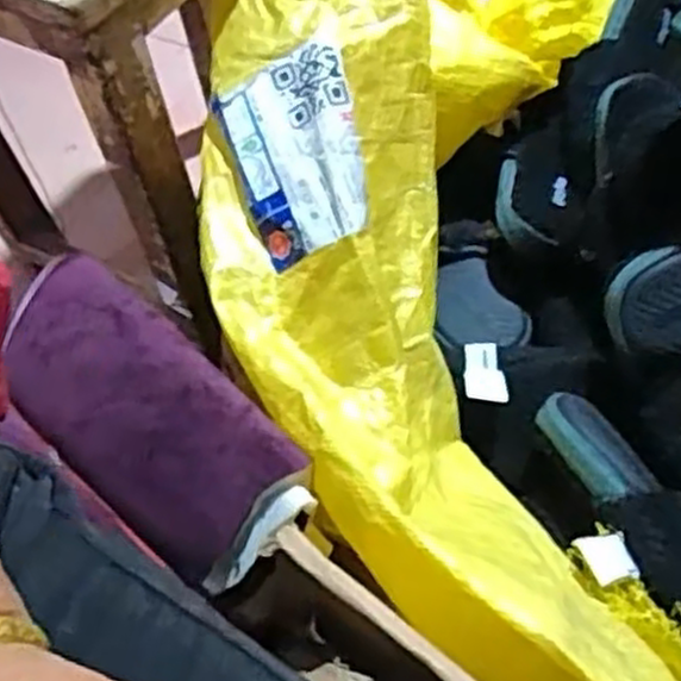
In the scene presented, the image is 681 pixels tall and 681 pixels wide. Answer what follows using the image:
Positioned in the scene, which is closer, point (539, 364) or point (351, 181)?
point (351, 181)

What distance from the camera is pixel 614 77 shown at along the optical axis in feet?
2.245

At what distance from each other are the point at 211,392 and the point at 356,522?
0.112m

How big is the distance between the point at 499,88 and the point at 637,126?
113 millimetres

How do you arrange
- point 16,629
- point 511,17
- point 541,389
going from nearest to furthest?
point 16,629 → point 541,389 → point 511,17

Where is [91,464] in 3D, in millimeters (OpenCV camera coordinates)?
(-140, 70, 531)

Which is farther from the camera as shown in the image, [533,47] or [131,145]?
[533,47]

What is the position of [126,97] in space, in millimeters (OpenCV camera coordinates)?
(-132, -151, 572)

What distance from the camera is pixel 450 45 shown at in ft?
2.280

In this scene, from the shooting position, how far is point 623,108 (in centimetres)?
64.3

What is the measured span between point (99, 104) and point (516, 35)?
1.065 ft

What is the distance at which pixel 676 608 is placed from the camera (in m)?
0.479

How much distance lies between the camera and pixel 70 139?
1.142 meters

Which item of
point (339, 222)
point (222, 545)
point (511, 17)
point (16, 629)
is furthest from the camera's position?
point (511, 17)

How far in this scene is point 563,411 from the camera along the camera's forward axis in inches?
22.58

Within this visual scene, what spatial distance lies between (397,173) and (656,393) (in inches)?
8.93

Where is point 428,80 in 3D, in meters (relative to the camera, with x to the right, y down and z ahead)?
(0.061, -0.180, 0.622)

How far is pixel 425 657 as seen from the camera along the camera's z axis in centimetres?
42.3

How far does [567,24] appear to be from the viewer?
2.294 ft

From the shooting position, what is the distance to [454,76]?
2.185ft

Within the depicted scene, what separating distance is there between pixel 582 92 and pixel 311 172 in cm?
26.8

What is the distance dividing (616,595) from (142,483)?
0.269 meters

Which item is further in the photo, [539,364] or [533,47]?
[533,47]
